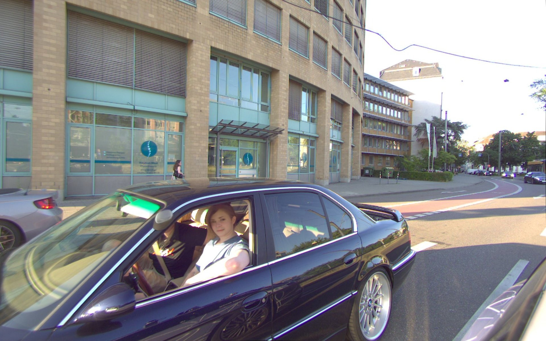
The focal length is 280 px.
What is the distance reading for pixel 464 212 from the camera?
33.6 ft

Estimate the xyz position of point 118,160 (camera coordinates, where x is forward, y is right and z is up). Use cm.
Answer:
(1168, -626, 28)

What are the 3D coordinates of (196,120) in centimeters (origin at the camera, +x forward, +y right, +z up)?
(1293, -333, 209)

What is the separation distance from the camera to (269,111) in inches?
669

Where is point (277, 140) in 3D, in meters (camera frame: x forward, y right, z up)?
(16.58, 0.51, 1.51)

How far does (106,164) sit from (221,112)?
5.83 m

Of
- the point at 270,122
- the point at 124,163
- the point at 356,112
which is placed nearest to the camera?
the point at 124,163

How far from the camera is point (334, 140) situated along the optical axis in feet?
78.6

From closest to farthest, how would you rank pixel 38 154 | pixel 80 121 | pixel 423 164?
1. pixel 38 154
2. pixel 80 121
3. pixel 423 164

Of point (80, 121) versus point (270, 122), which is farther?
point (270, 122)

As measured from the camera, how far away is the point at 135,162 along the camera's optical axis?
12.1m

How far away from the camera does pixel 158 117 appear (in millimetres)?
12616

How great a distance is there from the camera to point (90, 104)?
36.3 feet

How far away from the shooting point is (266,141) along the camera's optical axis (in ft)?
54.0

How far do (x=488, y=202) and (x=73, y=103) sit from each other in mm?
18631

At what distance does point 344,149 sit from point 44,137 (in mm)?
21524

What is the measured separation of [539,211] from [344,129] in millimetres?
15948

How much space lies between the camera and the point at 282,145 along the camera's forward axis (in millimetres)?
16813

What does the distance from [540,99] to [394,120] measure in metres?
24.8

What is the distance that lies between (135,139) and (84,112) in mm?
2229

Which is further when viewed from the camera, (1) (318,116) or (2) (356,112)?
(2) (356,112)

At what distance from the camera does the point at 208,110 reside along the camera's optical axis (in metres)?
13.8

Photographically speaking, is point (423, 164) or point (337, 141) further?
point (423, 164)
